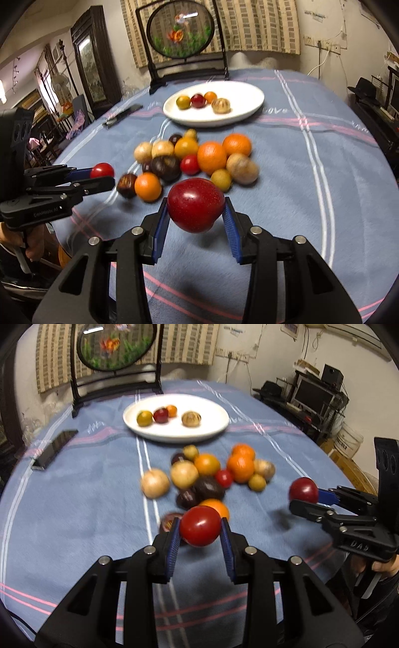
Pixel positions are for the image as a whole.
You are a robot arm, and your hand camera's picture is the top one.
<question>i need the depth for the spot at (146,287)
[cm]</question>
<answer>10.7 centimeters</answer>
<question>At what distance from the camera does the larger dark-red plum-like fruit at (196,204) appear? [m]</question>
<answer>0.097 meters</answer>
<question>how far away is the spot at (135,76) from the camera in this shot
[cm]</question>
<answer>136.9 centimeters</answer>
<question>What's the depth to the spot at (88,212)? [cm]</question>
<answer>19.3 centimeters</answer>
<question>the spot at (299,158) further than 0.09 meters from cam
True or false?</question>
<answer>True</answer>
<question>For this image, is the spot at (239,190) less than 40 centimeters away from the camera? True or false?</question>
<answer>True</answer>
